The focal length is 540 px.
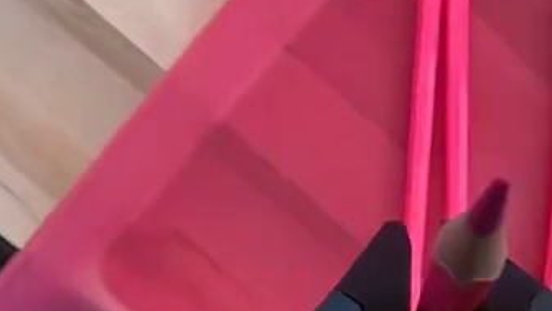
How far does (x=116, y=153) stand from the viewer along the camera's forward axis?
0.697ft

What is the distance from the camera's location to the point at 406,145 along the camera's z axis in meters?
0.19

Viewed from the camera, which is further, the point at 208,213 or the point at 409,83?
the point at 208,213

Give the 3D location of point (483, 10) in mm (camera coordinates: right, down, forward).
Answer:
(70, -49, 172)

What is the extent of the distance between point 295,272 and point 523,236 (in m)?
0.09

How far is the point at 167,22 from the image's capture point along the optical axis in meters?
0.20

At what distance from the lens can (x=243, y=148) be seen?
0.663 feet

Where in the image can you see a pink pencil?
(467, 252)

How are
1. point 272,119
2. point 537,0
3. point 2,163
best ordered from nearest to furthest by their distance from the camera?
point 537,0 → point 272,119 → point 2,163

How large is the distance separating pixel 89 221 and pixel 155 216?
2.6 centimetres

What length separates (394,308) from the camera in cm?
6.8

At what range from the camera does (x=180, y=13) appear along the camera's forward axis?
194 mm

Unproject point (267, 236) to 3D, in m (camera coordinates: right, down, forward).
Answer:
(-0.002, 0.031, 0.209)

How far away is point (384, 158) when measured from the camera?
0.630 ft

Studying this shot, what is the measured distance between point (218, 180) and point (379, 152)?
0.06m

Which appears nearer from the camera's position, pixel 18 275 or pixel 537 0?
pixel 537 0

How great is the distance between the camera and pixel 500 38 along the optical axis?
0.566 feet
